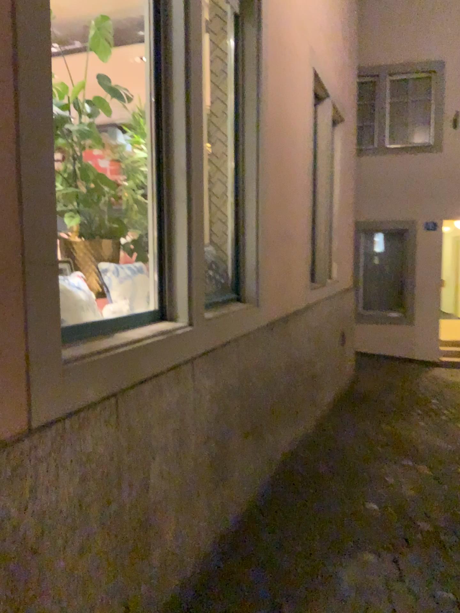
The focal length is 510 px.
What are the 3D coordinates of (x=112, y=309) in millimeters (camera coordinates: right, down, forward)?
(-495, 39, 2176)

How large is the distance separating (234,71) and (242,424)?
2160 mm

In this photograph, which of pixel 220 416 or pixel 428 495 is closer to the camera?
pixel 220 416

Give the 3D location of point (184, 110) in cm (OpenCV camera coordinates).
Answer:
(-20, -86, 232)

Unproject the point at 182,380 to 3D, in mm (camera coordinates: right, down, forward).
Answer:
(-205, 354, 2236)

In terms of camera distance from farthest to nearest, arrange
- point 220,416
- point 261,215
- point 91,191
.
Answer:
1. point 261,215
2. point 220,416
3. point 91,191

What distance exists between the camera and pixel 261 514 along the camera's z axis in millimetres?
3113

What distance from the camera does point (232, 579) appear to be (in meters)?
2.41

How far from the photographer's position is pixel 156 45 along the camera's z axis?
7.43 feet

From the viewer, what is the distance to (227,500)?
2729 millimetres

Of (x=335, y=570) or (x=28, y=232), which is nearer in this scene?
(x=28, y=232)

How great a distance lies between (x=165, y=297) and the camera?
2373mm

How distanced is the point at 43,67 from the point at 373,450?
4.11 metres

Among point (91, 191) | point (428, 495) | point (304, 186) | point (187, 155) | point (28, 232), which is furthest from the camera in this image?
point (304, 186)

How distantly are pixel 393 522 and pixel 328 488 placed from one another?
56 centimetres

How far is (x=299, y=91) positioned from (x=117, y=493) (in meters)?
3.50

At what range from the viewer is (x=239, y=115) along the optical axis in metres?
3.27

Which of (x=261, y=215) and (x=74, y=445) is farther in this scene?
(x=261, y=215)

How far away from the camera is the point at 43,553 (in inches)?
54.3

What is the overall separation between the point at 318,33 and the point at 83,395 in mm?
4420

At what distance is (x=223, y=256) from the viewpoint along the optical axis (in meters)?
3.19

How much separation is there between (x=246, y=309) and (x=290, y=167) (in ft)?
4.65

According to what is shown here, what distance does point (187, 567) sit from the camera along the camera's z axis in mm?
2256
